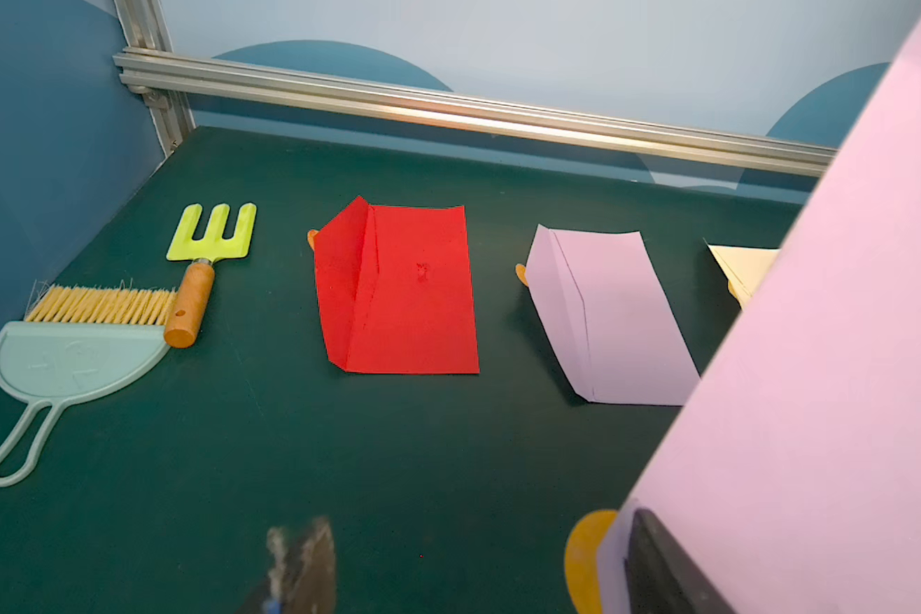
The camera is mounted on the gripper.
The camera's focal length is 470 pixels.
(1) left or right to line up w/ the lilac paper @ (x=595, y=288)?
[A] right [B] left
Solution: [A]
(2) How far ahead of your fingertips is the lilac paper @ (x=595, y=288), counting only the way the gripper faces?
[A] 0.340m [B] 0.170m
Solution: [A]
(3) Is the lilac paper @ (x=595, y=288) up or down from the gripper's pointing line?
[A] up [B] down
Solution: [B]
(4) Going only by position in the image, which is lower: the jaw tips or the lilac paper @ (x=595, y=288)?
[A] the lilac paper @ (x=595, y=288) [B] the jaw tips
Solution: [B]
